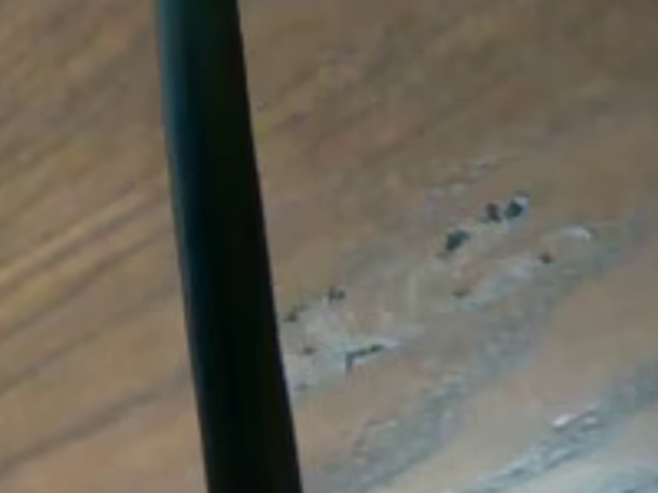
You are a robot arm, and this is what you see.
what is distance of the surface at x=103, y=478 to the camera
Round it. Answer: Roughly 23 cm.
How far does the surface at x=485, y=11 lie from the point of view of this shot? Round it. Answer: Roughly 19 cm from the viewpoint.
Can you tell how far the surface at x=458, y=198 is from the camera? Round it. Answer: I'd say 20 cm.
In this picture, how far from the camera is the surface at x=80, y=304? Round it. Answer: 23 cm or so.
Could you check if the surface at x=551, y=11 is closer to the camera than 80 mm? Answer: no
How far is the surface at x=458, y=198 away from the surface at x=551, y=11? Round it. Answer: ~4 cm
